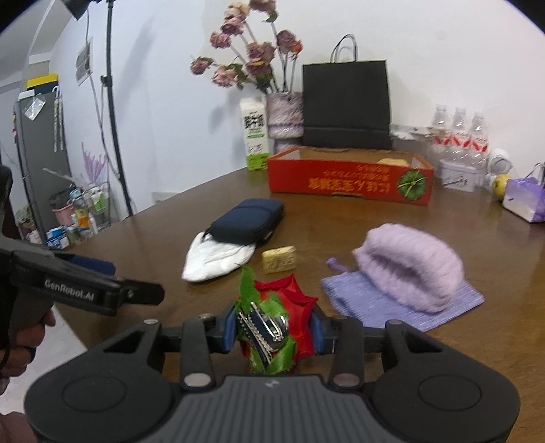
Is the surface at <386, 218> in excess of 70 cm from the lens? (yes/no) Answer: No
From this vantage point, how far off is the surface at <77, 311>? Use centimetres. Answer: Maybe 22.0 cm.
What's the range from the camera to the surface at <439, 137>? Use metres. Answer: I'd estimate 0.537 m.
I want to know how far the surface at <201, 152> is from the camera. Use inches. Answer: Roughly 41.4 in from the viewpoint.
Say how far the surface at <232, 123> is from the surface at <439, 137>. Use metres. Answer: The distance is about 0.748 m.
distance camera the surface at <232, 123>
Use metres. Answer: 0.912 m or so.
